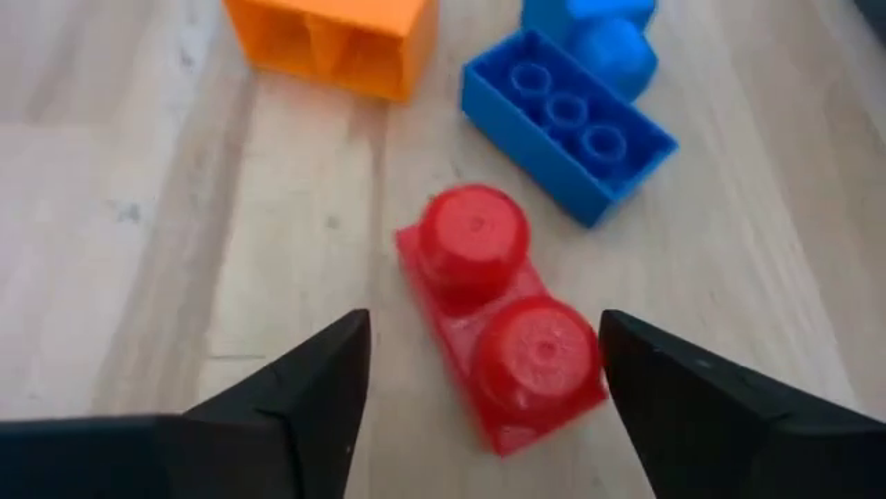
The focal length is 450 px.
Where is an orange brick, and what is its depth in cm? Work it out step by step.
Location: (355, 43)
Opposite edges: (244, 50), (431, 50)
Size in pixels = 431 − 244 = 187 px
Actual size ≈ 6.7 cm
Depth = focal length × actual size ÷ size in pixels = 450 × 6.7 ÷ 187 = 16.1 cm
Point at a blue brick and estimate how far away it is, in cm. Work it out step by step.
Location: (573, 136)
Opposite edges: (517, 164), (595, 79)
Size in pixels = √((595 − 517)² + (164 − 79)²) = 115 px
Actual size ≈ 3.5 cm
Depth = focal length × actual size ÷ size in pixels = 450 × 3.5 ÷ 115 = 13.7 cm
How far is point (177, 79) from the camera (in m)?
0.165
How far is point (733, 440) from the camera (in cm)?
6.4
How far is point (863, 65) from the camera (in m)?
0.185
